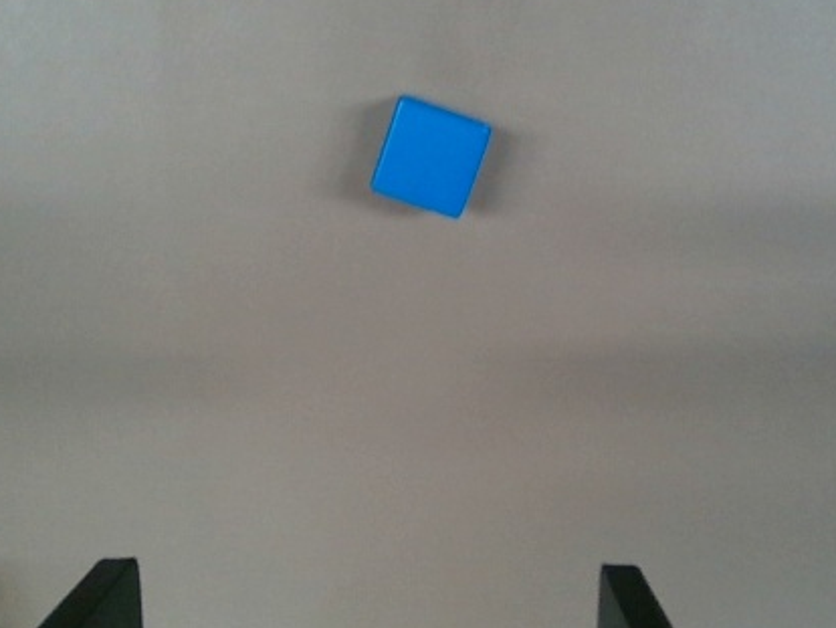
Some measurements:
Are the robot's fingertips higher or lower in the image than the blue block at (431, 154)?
lower
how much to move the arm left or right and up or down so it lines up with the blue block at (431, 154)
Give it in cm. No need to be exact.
right: 1 and up: 11
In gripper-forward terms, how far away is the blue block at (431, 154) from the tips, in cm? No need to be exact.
24
